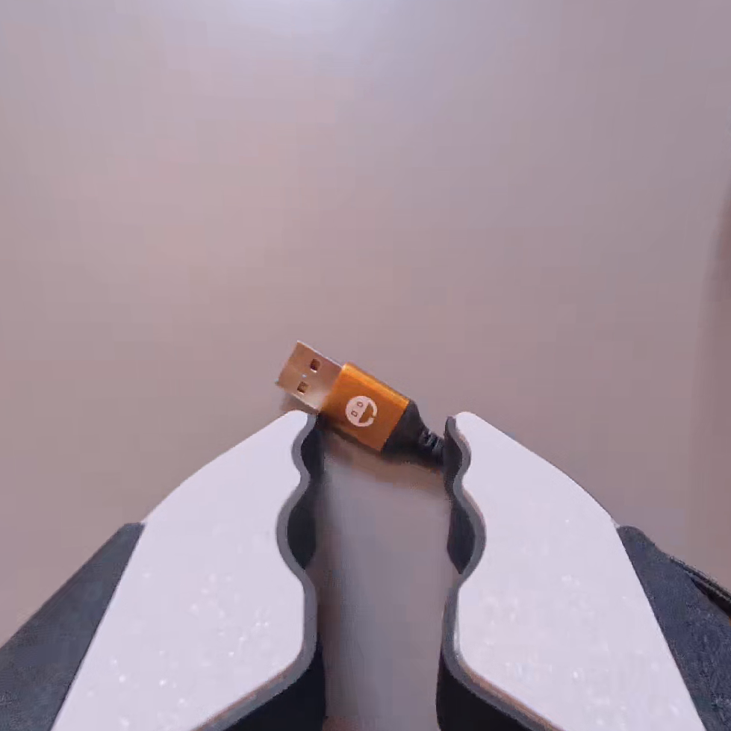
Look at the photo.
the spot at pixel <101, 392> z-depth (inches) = 5.8
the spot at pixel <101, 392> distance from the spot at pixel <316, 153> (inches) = 3.1
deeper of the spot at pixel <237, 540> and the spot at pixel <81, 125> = spot at pixel <81, 125>
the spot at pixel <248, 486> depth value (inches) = 4.0
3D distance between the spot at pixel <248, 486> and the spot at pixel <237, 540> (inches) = 0.6
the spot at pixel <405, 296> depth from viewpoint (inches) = 6.0
